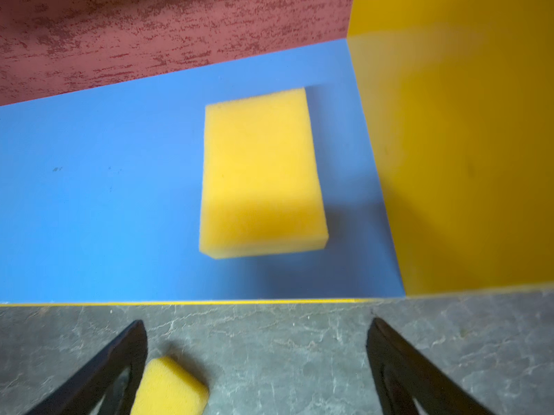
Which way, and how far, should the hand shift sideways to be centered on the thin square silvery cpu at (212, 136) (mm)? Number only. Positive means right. Not in view.
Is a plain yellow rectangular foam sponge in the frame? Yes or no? Yes.
